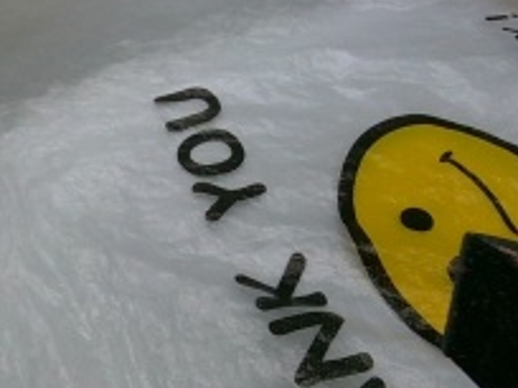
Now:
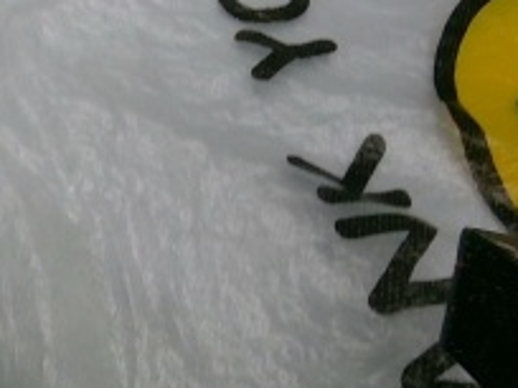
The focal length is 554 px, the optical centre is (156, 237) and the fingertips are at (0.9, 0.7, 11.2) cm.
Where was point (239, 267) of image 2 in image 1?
[206, 362]
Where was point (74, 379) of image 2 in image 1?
out of view
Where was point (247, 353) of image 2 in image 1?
out of view
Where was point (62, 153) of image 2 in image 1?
[74, 289]
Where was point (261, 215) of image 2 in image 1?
[217, 322]
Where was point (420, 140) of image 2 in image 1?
[331, 254]
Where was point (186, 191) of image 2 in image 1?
[164, 310]
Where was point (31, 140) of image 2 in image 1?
[52, 282]
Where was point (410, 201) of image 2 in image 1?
[326, 300]
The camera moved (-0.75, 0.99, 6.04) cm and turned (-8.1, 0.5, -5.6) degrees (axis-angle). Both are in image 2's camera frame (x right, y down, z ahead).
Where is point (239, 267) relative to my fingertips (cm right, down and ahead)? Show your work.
Same point in image 1: (206, 362)
Lens distortion: small
Without the rotation = (206, 362) rotated by (8.1, -0.5, 5.6) degrees = (192, 286)
Parallax in x = 192 - 239 = -47 px
Pixels from centre = 192 - 156 = 36 px
Depth = (focal length * move right - pixels from centre * move ahead) / parallax = (554 * (-0.75) - 36 * 6.04) / (-47) = (-415.5 - 217.44) / (-47) = -632.94 / (-47) = 13.5 cm
Right of the camera = (x - centre x) * depth / focal length = (239 - 156) * 13.5 / 554 = 2.0 cm
Down from the camera = (y - centre y) * depth / focal length = (267 - 237) * 13.5 / 554 = 0.7 cm
Offset = (right, down, depth) - fingertips = (2.0, 0.7, 13.5) - (0.9, 0.7, 11.2) = (1.1, 0.0, 2.3) cm
Between the fingers? no
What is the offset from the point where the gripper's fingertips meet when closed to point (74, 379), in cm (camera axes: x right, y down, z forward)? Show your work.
Same point in image 1: out of view, so can't triangulate
Depth by eye ~ 12.0 cm
Right of the camera = (x - centre x) * depth / focal length = (74 - 156) * 12.0 / 554 = -1.8 cm
Down from the camera = (y - centre y) * depth / focal length = (379 - 237) * 12.0 / 554 = 3.1 cm
Offset = (right, down, depth) - fingertips = (-1.8, 3.1, 12.0) - (0.9, 0.7, 11.2) = (-2.7, 2.4, 0.8) cm
Between the fingers? no
